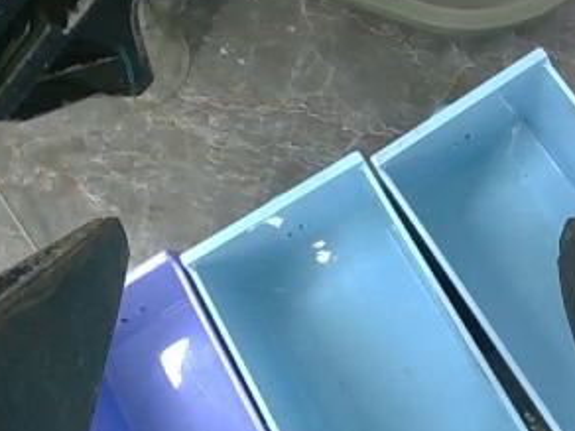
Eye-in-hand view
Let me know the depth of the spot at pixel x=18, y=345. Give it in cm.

10.6 cm.

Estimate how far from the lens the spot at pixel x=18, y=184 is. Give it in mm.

377 mm.

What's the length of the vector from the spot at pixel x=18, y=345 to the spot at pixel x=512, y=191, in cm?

26.0 cm.

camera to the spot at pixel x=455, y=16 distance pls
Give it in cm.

28.6 cm.

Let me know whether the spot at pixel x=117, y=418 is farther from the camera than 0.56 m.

No.

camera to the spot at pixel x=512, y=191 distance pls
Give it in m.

0.328 m.

